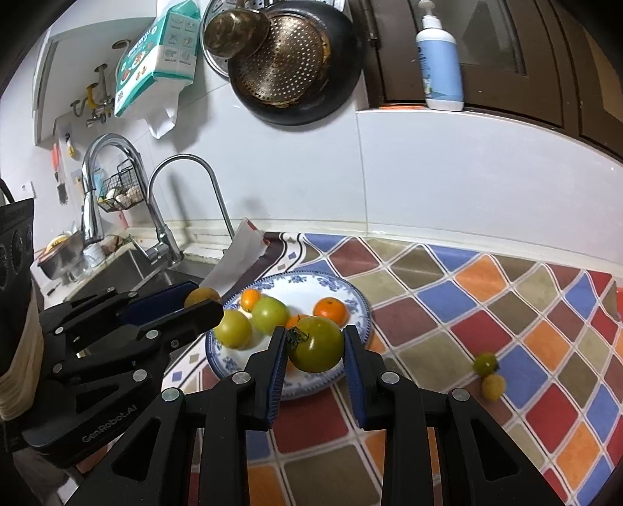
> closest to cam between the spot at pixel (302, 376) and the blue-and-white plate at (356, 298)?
the spot at pixel (302, 376)
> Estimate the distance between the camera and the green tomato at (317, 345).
about 102 millimeters
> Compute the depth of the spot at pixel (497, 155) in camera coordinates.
about 233 millimeters
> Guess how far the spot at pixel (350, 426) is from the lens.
about 187 millimeters
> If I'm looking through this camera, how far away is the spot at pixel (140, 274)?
about 565 millimeters
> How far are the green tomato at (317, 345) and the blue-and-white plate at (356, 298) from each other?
about 221 millimeters
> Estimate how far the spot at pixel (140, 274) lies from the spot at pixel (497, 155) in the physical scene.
about 848 millimeters
